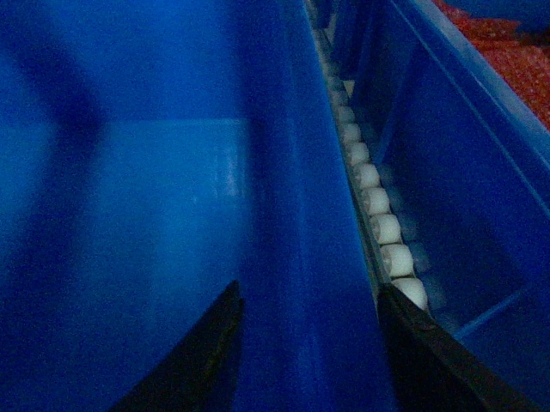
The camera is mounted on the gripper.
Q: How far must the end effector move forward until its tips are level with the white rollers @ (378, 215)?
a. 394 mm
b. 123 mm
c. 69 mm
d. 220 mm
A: d
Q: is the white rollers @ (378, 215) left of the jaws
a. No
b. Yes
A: a
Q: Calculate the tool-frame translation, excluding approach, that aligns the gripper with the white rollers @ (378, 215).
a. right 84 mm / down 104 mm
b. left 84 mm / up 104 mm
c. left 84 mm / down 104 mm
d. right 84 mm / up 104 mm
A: a
